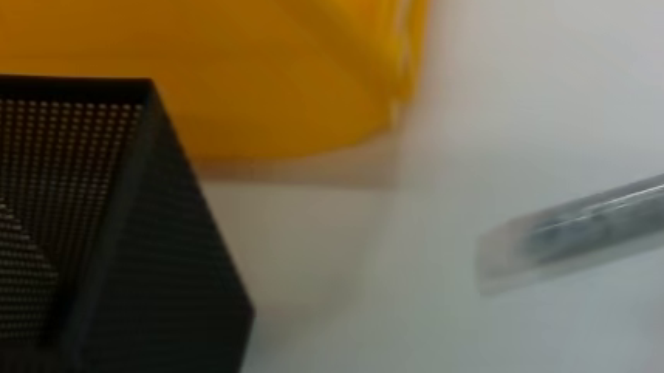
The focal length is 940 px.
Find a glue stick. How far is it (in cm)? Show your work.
Position in the image: (629, 214)
Edge pixels: (607, 191), (627, 256)
Size in pixels = √((627 - 607)² + (256 - 191)²) = 68 px
Physical size ≈ 2.1 cm
Distance from the camera = focal length × physical size / size in pixels = 940 × 2.1 / 68 = 29.0 cm
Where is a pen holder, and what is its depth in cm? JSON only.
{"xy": [27, 316], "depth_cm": 30.0}
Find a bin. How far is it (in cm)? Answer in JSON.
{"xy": [150, 22], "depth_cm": 28.5}
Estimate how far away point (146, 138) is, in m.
0.217
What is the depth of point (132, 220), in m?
0.212
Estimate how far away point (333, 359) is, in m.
0.297
